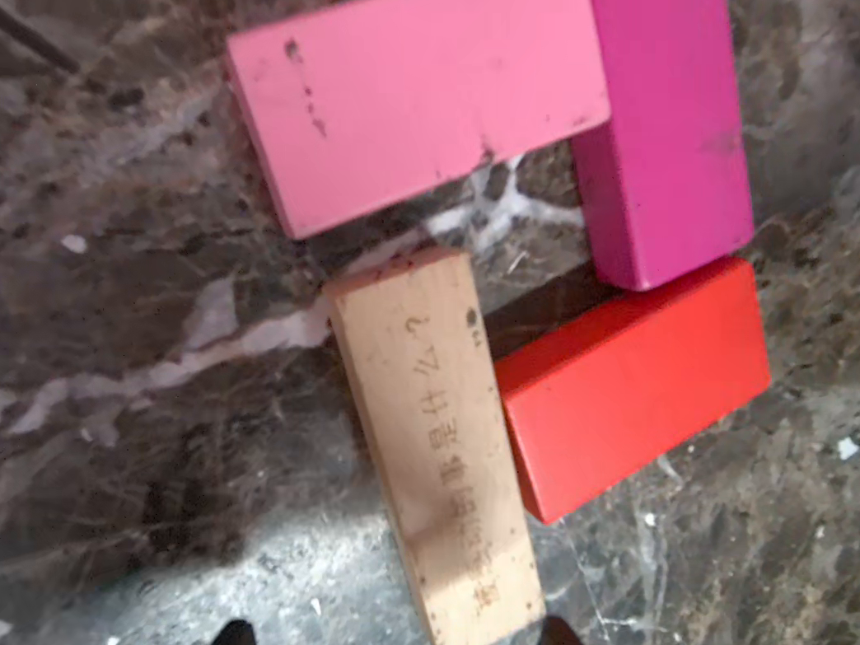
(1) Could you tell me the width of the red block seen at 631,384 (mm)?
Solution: 32 mm.
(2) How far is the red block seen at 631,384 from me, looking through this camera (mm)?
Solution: 112 mm.
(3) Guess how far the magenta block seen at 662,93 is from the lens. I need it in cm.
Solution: 10.1 cm.
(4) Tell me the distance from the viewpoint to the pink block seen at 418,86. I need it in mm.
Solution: 88 mm.
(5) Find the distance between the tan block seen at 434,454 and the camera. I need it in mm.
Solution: 102 mm.
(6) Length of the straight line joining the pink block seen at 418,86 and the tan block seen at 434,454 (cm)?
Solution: 5.9 cm.
